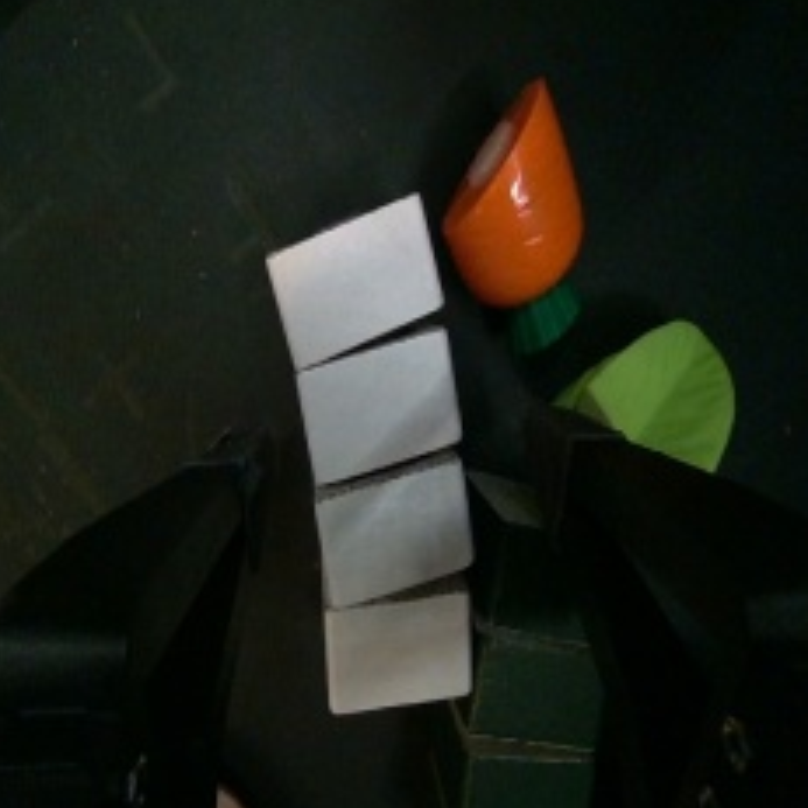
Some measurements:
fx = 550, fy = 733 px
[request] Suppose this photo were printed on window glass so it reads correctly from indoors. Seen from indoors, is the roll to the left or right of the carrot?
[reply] Left.
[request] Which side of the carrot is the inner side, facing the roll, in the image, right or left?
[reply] Left.
